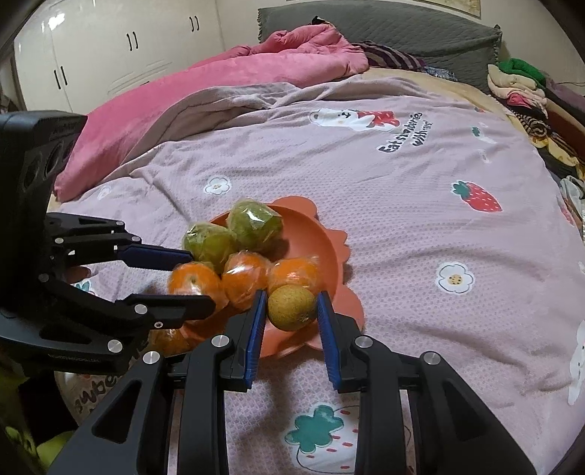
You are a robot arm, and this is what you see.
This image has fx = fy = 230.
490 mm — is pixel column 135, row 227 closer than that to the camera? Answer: yep
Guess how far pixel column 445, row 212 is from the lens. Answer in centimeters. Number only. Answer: 19.8
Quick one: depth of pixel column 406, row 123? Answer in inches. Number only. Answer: 14.5
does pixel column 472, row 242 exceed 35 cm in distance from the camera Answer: nope
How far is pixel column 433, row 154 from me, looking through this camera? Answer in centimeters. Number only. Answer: 27.9
